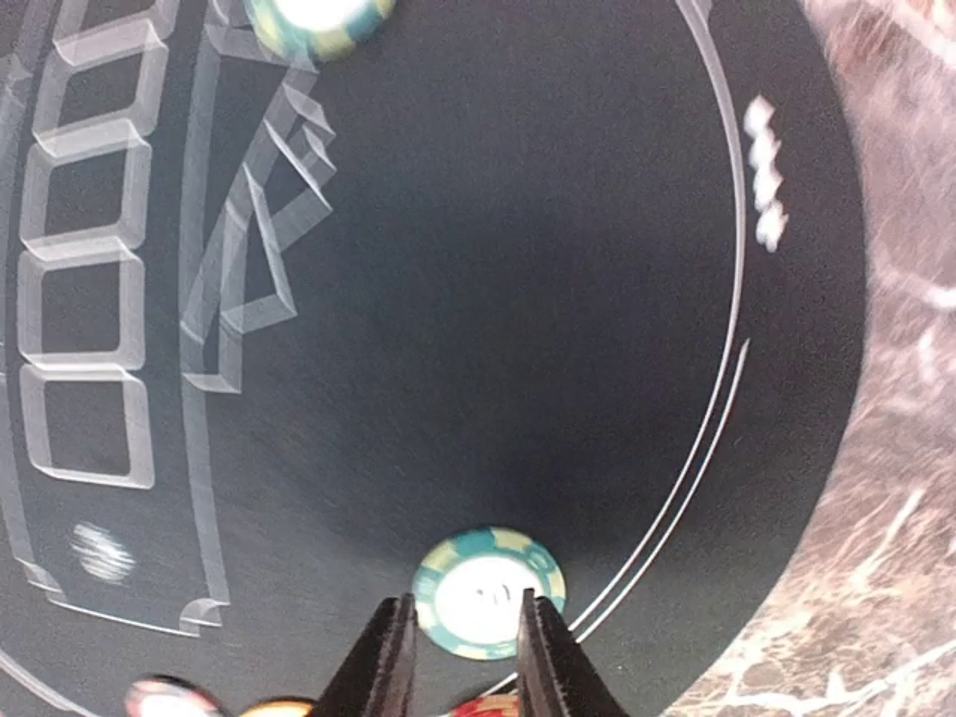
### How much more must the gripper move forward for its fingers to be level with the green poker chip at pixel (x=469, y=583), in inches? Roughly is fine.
1 in

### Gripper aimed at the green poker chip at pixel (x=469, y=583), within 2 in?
yes

